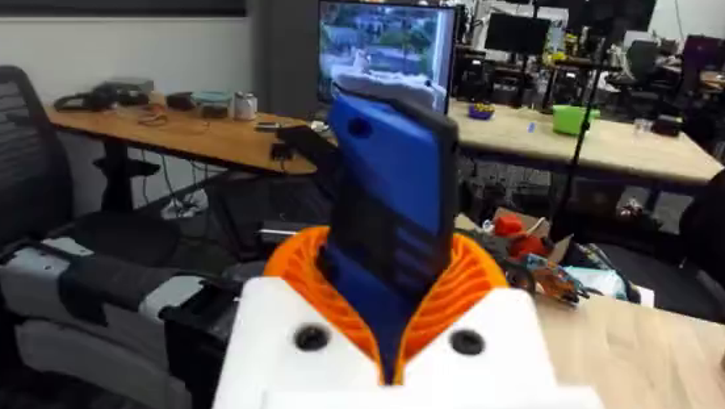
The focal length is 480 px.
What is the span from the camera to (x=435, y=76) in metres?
1.385

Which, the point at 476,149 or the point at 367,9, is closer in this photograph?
the point at 367,9

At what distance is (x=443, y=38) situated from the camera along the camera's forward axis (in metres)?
1.338

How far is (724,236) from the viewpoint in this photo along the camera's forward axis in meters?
1.666

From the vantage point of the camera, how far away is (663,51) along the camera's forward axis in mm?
5892

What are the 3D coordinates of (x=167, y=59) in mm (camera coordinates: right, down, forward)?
(-1008, -749, 2510)

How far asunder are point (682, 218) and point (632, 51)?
474.1 cm

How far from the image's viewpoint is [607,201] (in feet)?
7.788

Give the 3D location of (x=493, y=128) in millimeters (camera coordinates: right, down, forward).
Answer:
(619, -362, 2261)

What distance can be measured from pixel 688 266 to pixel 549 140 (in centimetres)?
75.6

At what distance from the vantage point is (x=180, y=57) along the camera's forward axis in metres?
2.600

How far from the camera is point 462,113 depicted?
2.480 m

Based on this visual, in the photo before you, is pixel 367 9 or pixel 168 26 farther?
pixel 168 26

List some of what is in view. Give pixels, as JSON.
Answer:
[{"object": "blue handle", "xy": [389, 238]}]

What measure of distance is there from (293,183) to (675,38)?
6514mm

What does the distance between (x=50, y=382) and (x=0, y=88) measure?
981mm

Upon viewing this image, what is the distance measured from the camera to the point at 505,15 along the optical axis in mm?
4852

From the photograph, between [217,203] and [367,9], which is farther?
[367,9]
